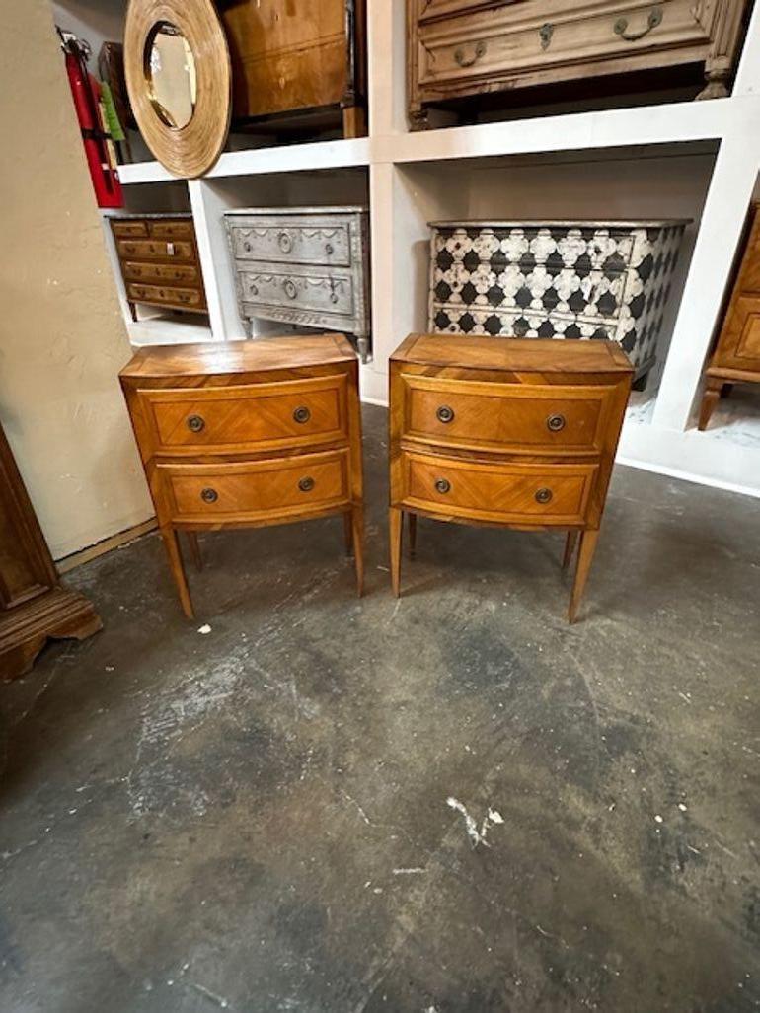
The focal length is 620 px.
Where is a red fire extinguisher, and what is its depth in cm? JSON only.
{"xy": [92, 123], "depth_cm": 168.7}
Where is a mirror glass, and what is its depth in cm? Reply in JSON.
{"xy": [170, 75], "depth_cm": 181.9}
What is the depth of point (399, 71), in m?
1.35
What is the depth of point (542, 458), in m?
0.80
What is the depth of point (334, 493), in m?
0.89
